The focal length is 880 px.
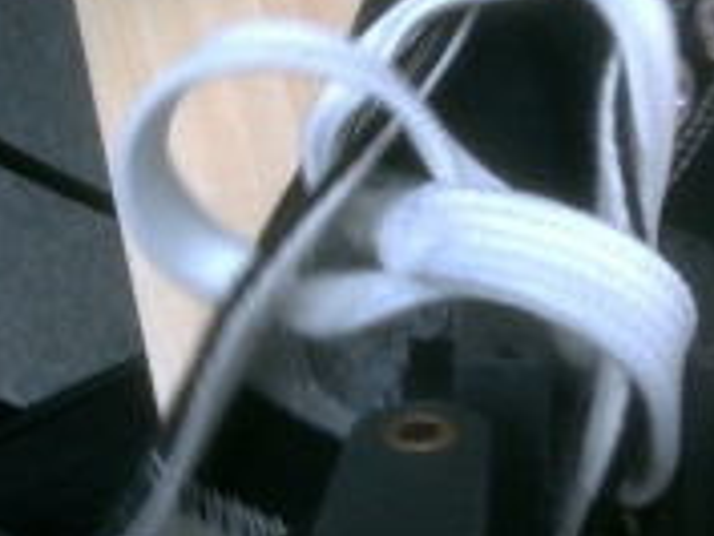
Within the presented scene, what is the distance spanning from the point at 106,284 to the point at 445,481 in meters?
0.98

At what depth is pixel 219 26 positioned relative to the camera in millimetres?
208

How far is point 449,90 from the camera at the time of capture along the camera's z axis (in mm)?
131

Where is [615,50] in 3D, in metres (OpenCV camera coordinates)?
(0.037, -0.031, 0.119)

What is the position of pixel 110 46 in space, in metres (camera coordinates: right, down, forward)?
(-0.057, -0.053, 0.217)

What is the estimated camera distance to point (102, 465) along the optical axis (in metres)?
0.35

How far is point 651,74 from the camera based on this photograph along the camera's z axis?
11.4 centimetres

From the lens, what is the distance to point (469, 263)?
8.8cm

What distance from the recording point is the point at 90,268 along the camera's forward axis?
1.02m

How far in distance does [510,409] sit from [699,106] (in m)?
0.08

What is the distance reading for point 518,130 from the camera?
0.13 meters

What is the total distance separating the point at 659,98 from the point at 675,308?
0.04m

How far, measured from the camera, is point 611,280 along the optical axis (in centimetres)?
8.2

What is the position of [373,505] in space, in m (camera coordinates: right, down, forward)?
(0.001, 0.017, 0.065)

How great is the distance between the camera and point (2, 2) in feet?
3.87
